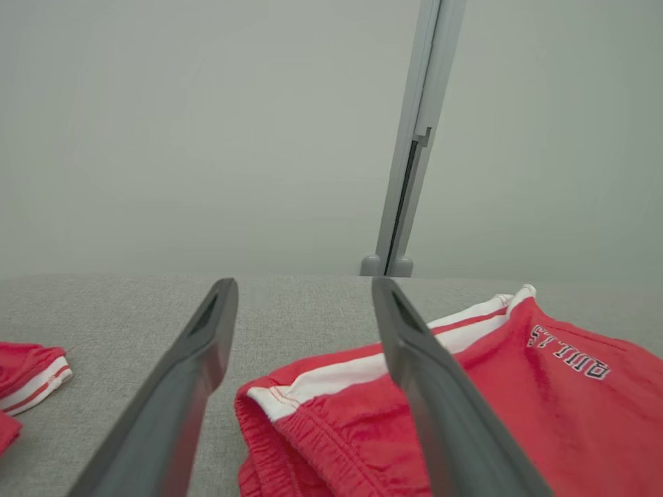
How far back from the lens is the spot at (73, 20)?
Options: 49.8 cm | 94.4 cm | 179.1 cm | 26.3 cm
49.8 cm
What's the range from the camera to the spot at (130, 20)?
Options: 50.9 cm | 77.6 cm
50.9 cm
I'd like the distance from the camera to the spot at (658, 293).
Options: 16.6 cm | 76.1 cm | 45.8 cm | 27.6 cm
45.8 cm
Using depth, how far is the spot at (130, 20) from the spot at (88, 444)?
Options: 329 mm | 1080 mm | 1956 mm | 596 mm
596 mm
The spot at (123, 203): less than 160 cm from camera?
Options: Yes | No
Yes
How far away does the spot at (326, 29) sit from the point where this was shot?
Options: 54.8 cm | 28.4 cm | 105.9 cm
54.8 cm
